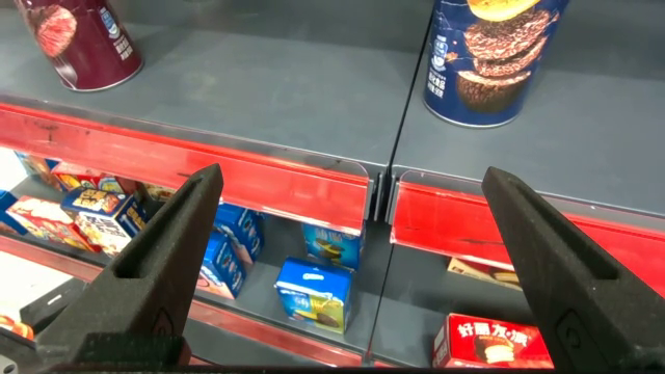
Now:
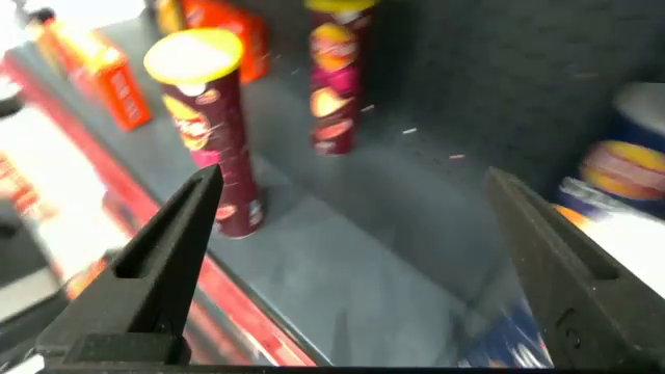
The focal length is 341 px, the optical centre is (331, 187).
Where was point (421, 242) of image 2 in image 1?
[339, 26]
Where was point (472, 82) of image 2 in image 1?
out of view
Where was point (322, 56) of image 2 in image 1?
out of view
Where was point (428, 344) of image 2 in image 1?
[385, 90]
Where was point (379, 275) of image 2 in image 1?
[304, 61]
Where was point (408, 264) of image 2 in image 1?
[333, 44]
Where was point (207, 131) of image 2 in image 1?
out of view
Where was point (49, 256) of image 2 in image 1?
out of view
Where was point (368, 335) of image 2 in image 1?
[312, 106]
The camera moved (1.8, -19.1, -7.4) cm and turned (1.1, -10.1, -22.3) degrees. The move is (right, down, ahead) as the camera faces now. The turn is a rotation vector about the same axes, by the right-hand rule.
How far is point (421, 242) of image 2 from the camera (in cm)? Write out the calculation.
Match in image 1: (339, 26)
Lens distortion: small
With the camera's turn undone = (339, 26) rotated by (-1.1, 10.1, 22.3) degrees = (460, 55)
Shift in y = 55 - 242 = -187 px
Pixels from centre = 55 - 187 = -132 px
Depth = (focal length × move down - pixels from centre × move ahead) / shift = (341 × (-19.1) - (-132) × (-7.4)) / (-187) = (-6513.1 - 976.8) / (-187) = -7489.9 / (-187) = 40.1 cm
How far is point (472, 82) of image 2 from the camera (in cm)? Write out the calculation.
Match in image 1: out of view, so can't triangulate
Estimated depth ≈ 40.4 cm
